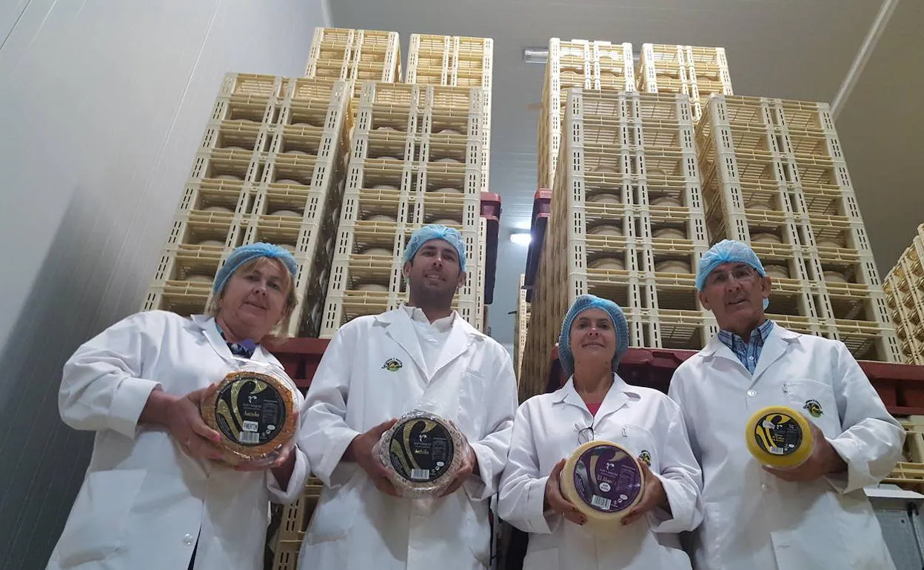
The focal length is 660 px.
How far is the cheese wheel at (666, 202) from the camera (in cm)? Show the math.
Endpoints: (650, 202), (682, 203)
Physical size ≈ 23.1 cm
Apparent size = √((682 - 650)² + (203 - 202)²) = 32 px
Depth = focal length × physical size / apparent size = 660 × 23.1 / 32 = 476.4 cm
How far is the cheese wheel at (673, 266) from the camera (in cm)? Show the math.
Endpoints: (655, 266), (690, 267)
Physical size ≈ 24.1 cm
Apparent size = √((690 - 655)² + (267 - 266)²) = 35 px
Depth = focal length × physical size / apparent size = 660 × 24.1 / 35 = 454.5 cm
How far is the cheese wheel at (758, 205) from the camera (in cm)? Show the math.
Endpoints: (745, 206), (771, 208)
Physical size ≈ 20.2 cm
Apparent size = √((771 - 745)² + (208 - 206)²) = 26 px
Depth = focal length × physical size / apparent size = 660 × 20.2 / 26 = 512.8 cm
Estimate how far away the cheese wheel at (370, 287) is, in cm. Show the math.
Endpoints: (357, 287), (387, 288)
Physical size ≈ 20.4 cm
Apparent size = √((387 - 357)² + (288 - 287)²) = 30 px
Depth = focal length × physical size / apparent size = 660 × 20.4 / 30 = 448.8 cm
